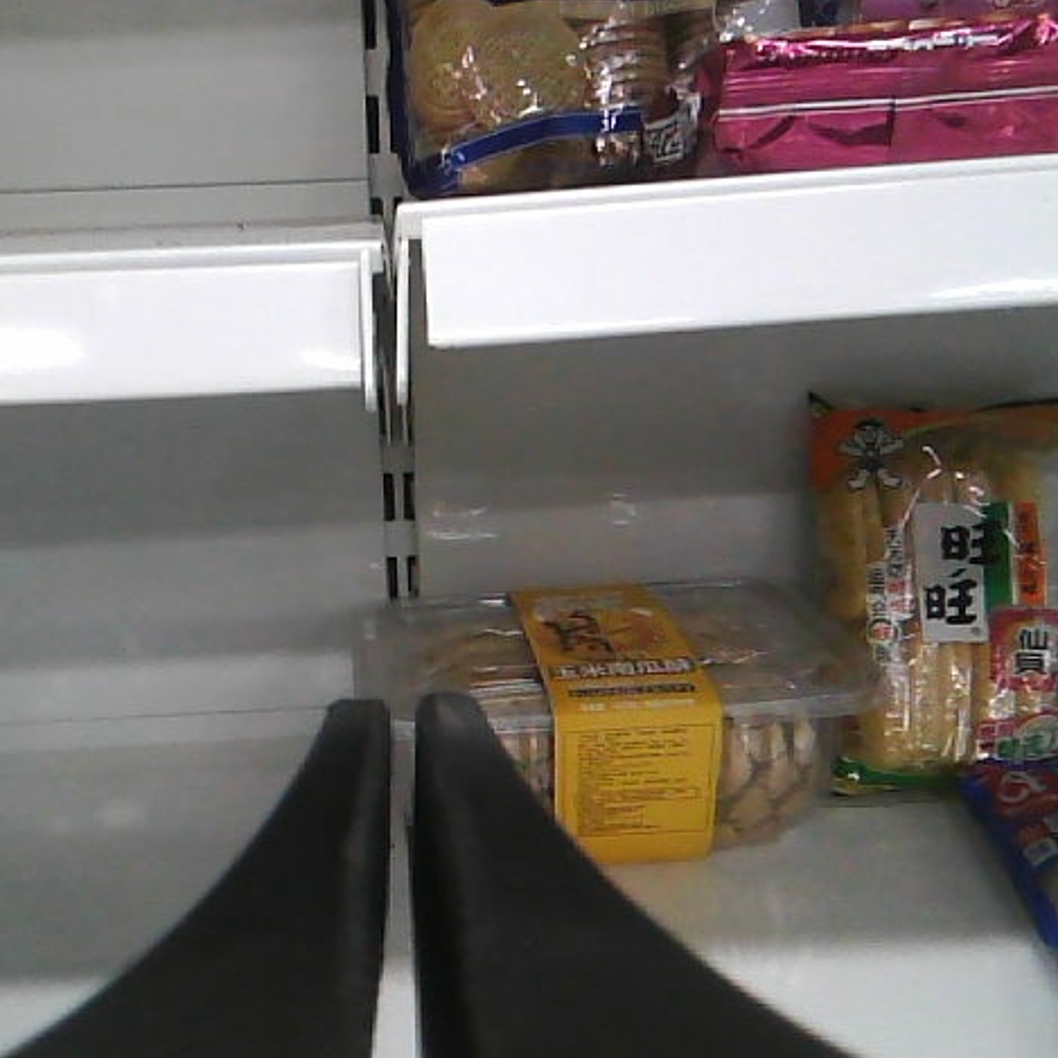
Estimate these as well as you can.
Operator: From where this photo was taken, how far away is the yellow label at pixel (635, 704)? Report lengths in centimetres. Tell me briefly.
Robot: The camera is separated from the yellow label at pixel (635, 704) by 48.8 centimetres.
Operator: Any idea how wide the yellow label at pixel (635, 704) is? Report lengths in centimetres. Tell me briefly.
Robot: The yellow label at pixel (635, 704) has a width of 7.3 centimetres.
